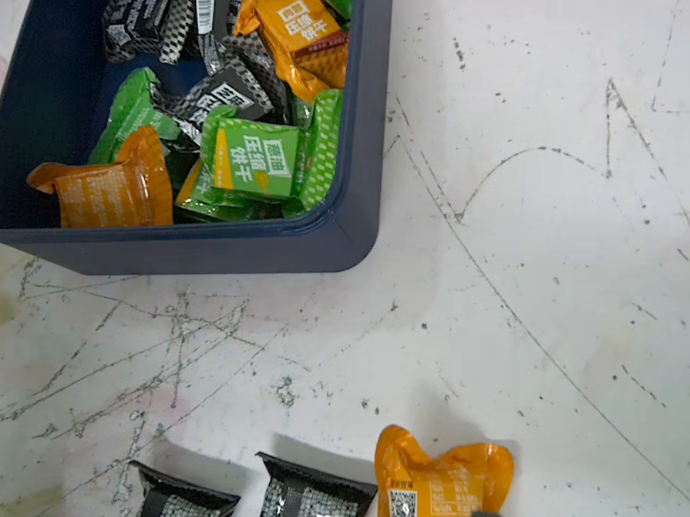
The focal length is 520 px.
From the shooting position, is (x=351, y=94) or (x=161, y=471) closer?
(x=351, y=94)

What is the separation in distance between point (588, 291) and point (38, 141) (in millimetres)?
288

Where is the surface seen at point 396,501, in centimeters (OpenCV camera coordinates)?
(2.0, 8.3, 19.1)

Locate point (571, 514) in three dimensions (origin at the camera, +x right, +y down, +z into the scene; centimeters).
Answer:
(9.0, 9.4, 19.9)

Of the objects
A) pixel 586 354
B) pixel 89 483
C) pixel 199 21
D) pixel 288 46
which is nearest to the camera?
pixel 586 354

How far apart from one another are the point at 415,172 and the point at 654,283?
12.0cm

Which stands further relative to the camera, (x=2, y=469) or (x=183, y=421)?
(x=2, y=469)

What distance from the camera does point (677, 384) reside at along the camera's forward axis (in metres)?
0.200

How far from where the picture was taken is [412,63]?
0.925 feet

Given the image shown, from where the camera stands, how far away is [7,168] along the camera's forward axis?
0.896ft

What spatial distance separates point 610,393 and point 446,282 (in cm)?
8.2

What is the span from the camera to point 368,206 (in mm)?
240

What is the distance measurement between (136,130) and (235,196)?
0.065 meters

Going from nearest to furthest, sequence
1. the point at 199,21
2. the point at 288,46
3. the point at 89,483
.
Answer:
the point at 288,46, the point at 89,483, the point at 199,21

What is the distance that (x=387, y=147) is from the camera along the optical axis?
10.66 inches

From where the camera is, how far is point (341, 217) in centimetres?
21.4

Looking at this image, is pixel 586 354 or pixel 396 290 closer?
pixel 586 354

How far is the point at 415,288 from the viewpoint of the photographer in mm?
245

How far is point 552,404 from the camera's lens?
21.2 centimetres

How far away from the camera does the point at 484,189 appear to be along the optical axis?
0.815 feet

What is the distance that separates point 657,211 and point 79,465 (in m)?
0.297

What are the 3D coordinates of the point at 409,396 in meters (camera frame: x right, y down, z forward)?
(0.030, 0.057, 0.231)

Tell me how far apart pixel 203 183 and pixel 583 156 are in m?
0.187
